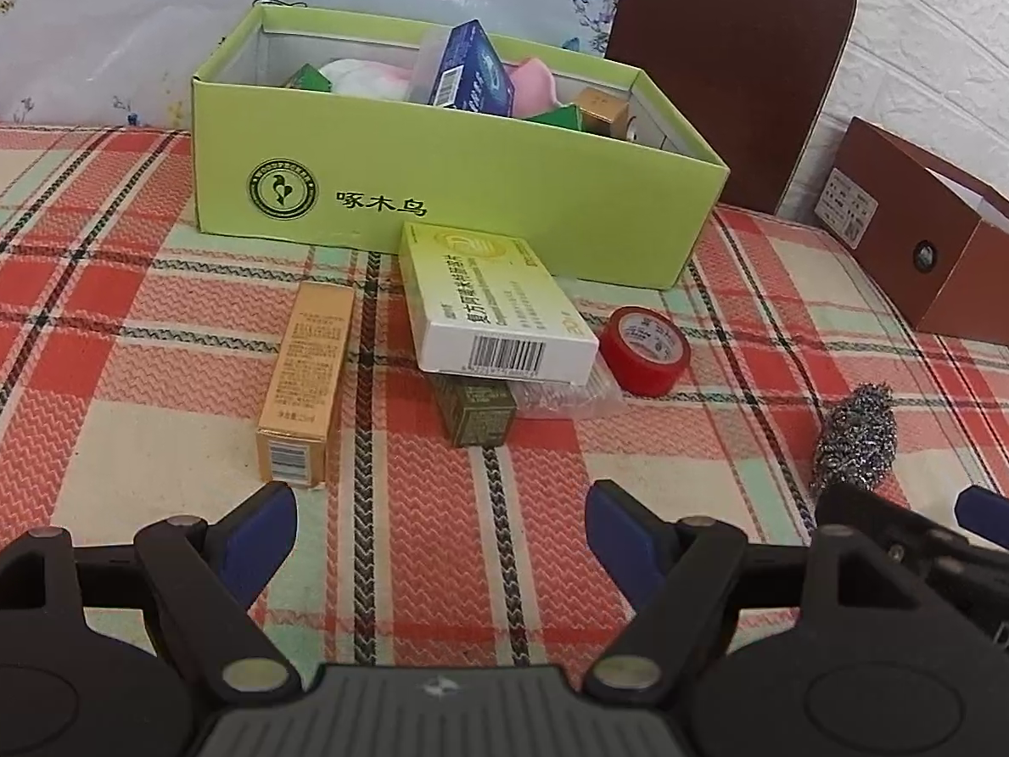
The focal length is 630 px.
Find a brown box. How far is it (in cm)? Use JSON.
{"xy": [300, 400], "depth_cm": 21.0}
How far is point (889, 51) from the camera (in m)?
0.436
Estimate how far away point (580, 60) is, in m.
0.412
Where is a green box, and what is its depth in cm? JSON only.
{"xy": [286, 163], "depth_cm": 29.5}
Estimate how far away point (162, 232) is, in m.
0.315
